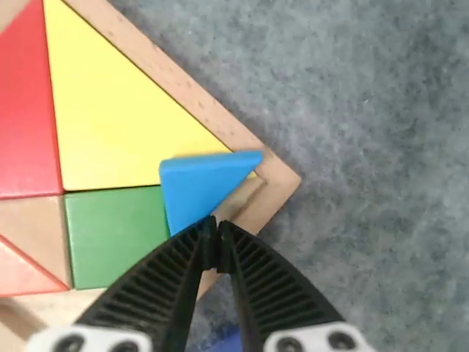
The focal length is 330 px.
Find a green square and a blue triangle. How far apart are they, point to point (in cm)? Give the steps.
Green square: at (116, 225), depth: about 12.1 cm
Blue triangle: at (196, 182), depth: about 11.2 cm
Offset in the image plane: about 3.4 cm
Depth offset = 12.1 - 11.2 = 0.9 cm
Straight-line distance = sqrt(offset in the image plane^2 + depth offset^2) = sqrt(3.4^2 + 0.9^2) = 3.5 cm
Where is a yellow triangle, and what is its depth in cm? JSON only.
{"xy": [119, 125], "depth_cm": 11.8}
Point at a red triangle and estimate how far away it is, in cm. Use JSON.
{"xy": [23, 276], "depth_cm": 12.1}
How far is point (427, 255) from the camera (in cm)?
14.0
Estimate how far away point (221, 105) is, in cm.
12.1
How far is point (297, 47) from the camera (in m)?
0.130
